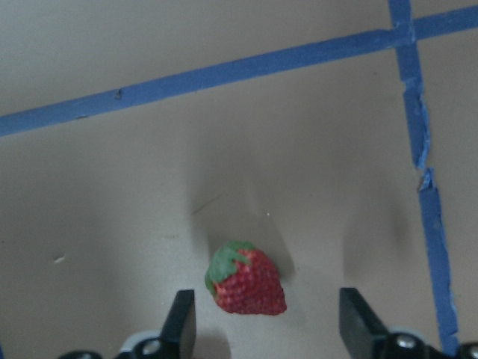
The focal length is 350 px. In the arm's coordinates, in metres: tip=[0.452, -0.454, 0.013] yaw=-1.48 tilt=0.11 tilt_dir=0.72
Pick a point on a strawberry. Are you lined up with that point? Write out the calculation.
Strawberry: at (243, 283)
Spot straight below the gripper: (266, 305)
Offset right in the picture ≈ -0.010 m
Offset up in the picture ≈ 0.014 m
Picture right, in the arm's axes = (cos(yaw), sin(yaw)) = (cos(-1.48), sin(-1.48)) = (0.091, -0.996)
Picture up, in the arm's axes = (-sin(yaw), cos(yaw)) = (0.996, 0.091)
Move = offset right × picture right + offset up × picture up = -0.010 × (0.091, -0.996) + 0.014 × (0.996, 0.091) = (0.013, 0.011) m
Target = tip + move = (0.452, -0.454) + (0.013, 0.011) = (0.465, -0.443) m
Distance to move = √(0.013² + 0.011²) = 0.017 m
Lined up (within 0.02 m)? 0.017 < 0.02, so yes
